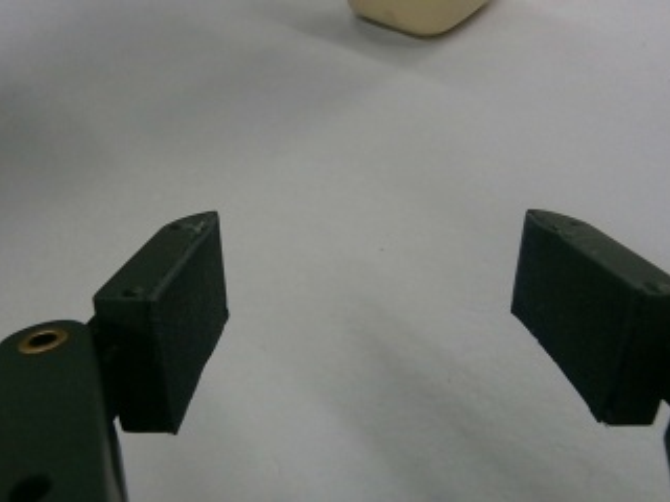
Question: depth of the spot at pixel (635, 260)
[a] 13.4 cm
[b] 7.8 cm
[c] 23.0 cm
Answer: b

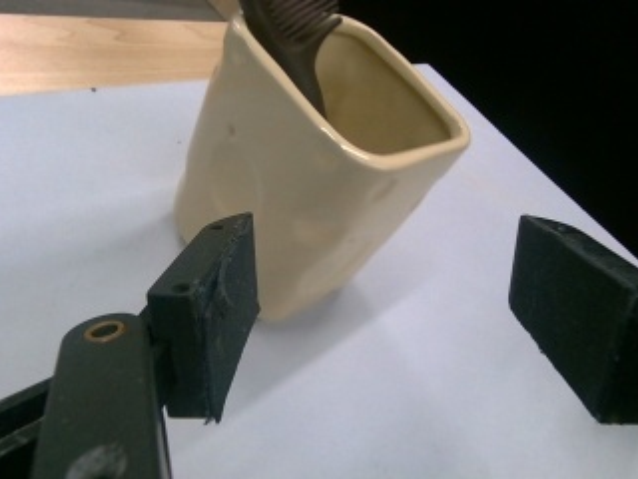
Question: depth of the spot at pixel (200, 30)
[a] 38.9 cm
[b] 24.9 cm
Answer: a

